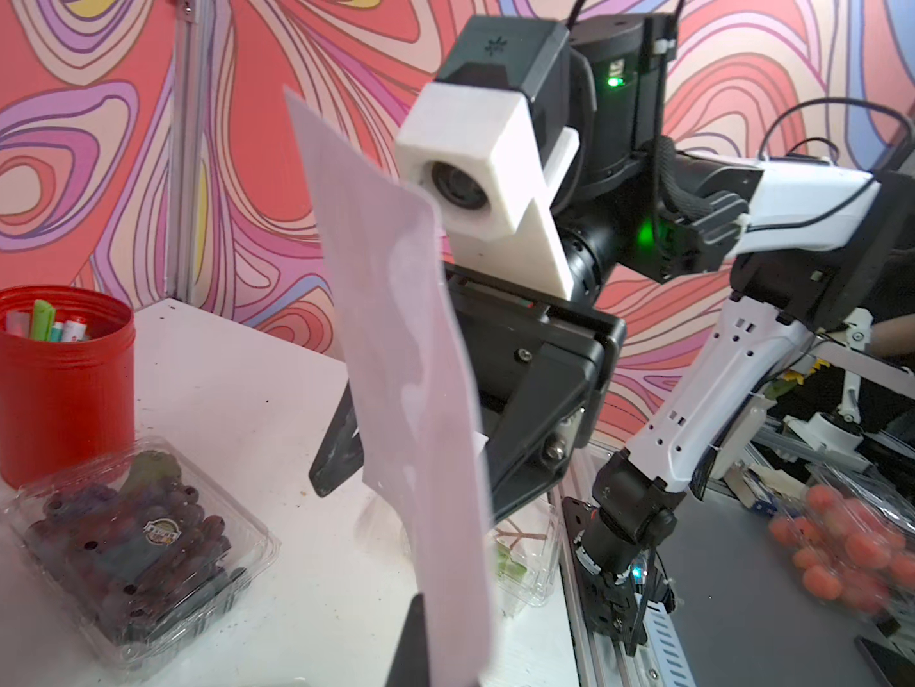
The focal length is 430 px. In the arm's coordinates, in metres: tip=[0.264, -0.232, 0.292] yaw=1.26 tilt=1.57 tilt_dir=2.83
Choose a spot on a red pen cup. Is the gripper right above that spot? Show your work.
Red pen cup: at (61, 388)
Going straight down, the gripper lands: below the image
Offset right in the image: about -0.270 m
Offset up in the image: about 0.257 m
Image right, in the arm's axes = (cos(yaw), sin(yaw)) = (cos(1.26), sin(1.26)) = (0.306, 0.952)
Image up, in the arm's axes = (-sin(yaw), cos(yaw)) = (-0.952, 0.306)
Move = offset right * image right + offset up * image up = -0.270 * (0.306, 0.952) + 0.257 * (-0.952, 0.306) = (-0.327, -0.178) m
Goal = tip + move = (0.264, -0.232) + (-0.327, -0.178) = (-0.063, -0.410) m
Length of the move = sqrt((-0.327)^2 + (-0.178)^2) = 0.372 m
Lined up (within 0.02 m)? 0.372 >= 0.02, so no
